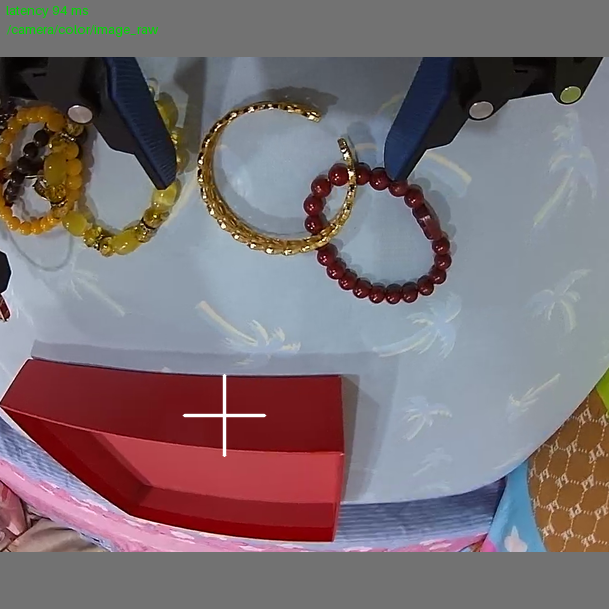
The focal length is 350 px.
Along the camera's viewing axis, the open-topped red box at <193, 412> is 178mm out.
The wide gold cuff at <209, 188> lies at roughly 123mm from the camera.
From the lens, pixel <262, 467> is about 279mm away.
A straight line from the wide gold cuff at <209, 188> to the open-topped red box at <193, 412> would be 121mm long.
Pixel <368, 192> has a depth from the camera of 124mm.
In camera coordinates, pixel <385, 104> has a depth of 103mm.
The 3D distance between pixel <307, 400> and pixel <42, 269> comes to 166mm.
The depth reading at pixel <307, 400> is 178mm.
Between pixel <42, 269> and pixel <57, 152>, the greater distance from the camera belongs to pixel <42, 269>.
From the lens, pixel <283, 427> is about 166mm away.
